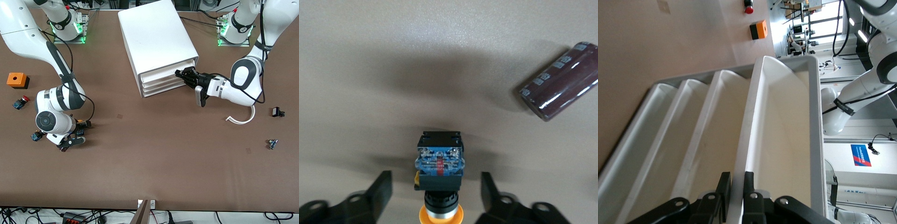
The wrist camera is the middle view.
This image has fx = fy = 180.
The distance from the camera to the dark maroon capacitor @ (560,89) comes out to 4.6 inches.
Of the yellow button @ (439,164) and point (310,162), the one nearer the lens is the yellow button @ (439,164).
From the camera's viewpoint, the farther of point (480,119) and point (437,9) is point (480,119).
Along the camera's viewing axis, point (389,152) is 6.3 inches out.
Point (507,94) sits 5.6 inches from the camera.
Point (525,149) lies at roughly 6.2 inches from the camera.
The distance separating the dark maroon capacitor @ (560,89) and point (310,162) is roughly 8.5 inches.
